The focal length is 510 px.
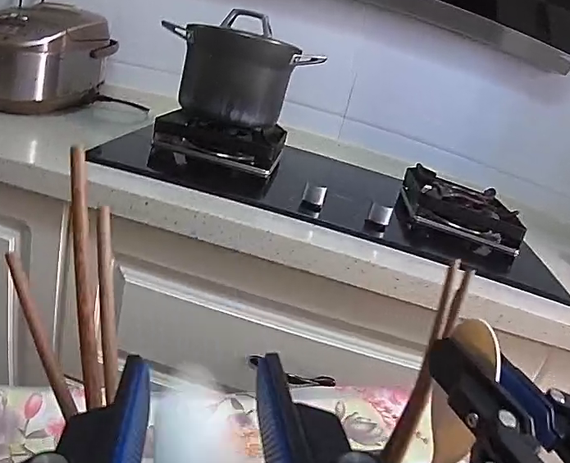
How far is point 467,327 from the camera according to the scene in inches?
7.53

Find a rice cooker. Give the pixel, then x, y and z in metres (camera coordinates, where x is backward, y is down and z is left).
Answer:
[34,56], at (-0.810, -0.329, 0.448)

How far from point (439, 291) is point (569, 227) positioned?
772 millimetres

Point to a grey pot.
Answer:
(235, 68)

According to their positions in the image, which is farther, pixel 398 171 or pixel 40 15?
pixel 398 171

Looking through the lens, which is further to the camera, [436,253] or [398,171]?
[398,171]

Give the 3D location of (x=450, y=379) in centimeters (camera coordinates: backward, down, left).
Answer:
(-18.2, 5.5, -6.5)

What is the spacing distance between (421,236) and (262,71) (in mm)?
369

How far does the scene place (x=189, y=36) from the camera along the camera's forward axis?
32.10 inches

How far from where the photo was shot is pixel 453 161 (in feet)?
3.877

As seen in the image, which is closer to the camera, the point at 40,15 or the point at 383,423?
the point at 383,423

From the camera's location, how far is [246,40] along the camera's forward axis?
78.2 centimetres

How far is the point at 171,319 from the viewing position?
2.358 feet

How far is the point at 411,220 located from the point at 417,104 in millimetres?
416

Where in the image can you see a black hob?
[330,191]

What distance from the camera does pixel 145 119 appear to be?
1032 millimetres

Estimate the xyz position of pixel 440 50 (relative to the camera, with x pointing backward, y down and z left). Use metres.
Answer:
(-1.096, -0.418, -0.373)

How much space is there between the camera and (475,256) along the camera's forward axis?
2.530 feet

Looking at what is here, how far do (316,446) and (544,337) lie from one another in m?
0.674

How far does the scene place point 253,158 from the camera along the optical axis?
0.845 metres
